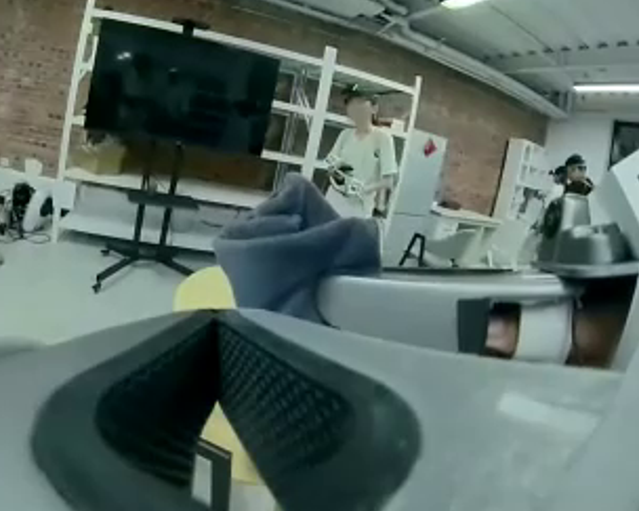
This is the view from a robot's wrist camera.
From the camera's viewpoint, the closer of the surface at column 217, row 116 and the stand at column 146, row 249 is the surface at column 217, row 116.
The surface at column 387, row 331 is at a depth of fifteen centimetres.
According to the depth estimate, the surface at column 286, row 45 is two hundred sixty-six centimetres from the camera.
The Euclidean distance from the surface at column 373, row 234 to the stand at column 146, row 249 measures two hundred forty-three centimetres.
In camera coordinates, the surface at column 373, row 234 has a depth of seventeen centimetres.
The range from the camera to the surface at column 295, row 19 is two hundred sixty centimetres.
